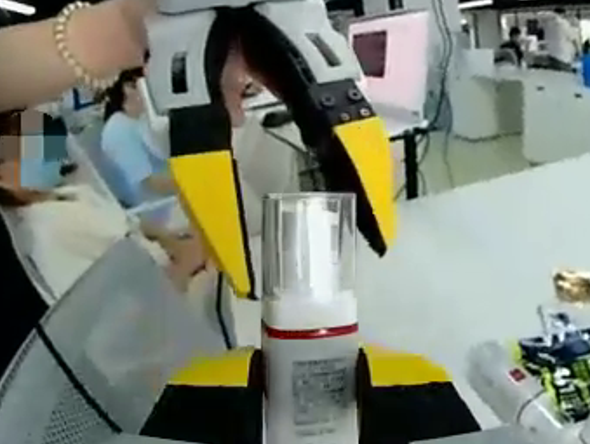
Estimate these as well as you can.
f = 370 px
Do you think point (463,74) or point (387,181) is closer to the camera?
Point (387,181)
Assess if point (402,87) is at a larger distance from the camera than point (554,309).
Yes
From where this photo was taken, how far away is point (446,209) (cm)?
About 64.4 cm
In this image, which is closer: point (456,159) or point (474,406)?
Point (474,406)
